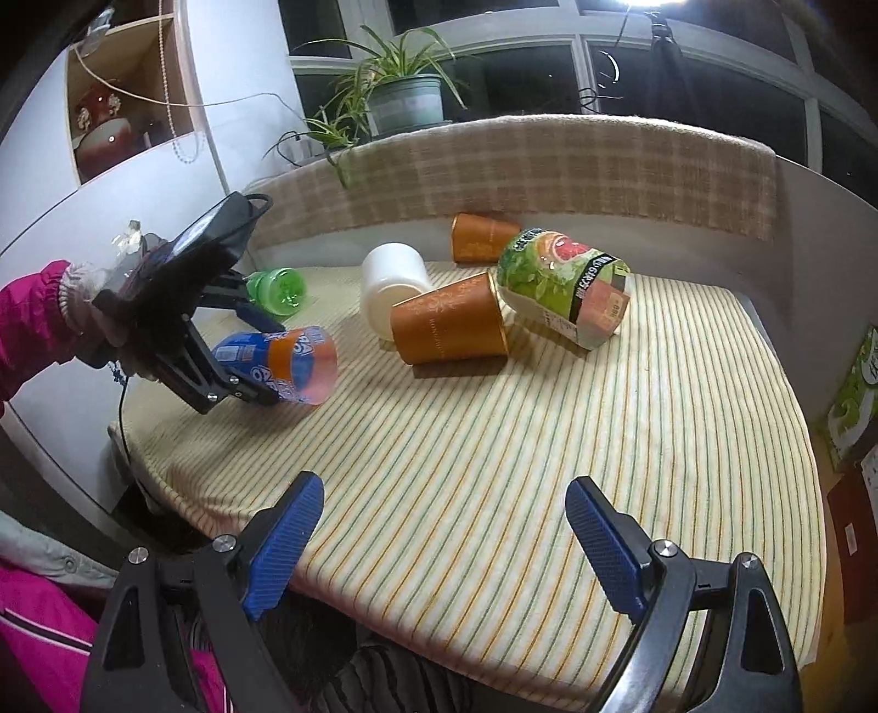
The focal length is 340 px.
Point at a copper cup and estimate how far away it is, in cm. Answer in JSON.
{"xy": [449, 323], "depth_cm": 24.5}
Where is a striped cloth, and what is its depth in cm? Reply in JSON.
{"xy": [443, 541], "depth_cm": 17.0}
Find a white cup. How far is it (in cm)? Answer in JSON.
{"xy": [394, 273], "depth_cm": 28.5}
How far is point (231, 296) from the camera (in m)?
0.248
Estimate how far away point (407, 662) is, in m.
0.225
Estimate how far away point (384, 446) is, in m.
0.230
